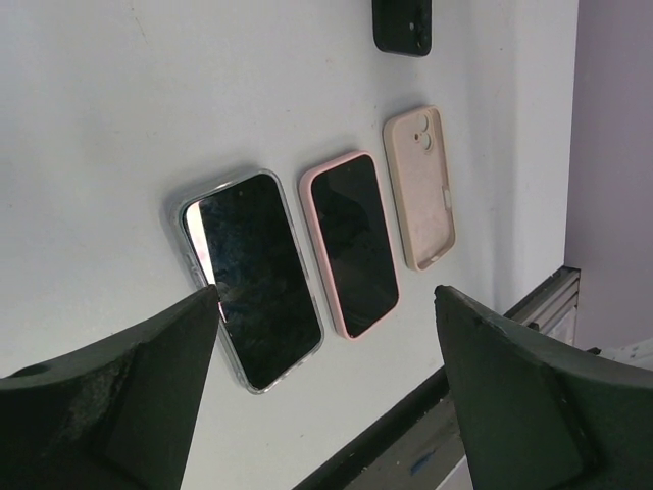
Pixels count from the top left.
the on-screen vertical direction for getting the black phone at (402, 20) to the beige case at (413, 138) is down
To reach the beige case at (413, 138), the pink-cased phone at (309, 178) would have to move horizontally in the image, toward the right.
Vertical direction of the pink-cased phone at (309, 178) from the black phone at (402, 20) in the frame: down
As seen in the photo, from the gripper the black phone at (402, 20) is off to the right.
